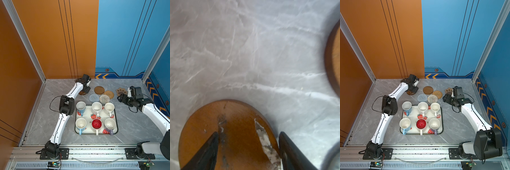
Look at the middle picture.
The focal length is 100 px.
Q: lateral/vertical alignment correction for the small brown disc near <228, 129>
A: left: 0.7 inches and up: 0.4 inches
Q: At what distance from the camera does the small brown disc near <228, 129> appear?
A: 3.6 inches
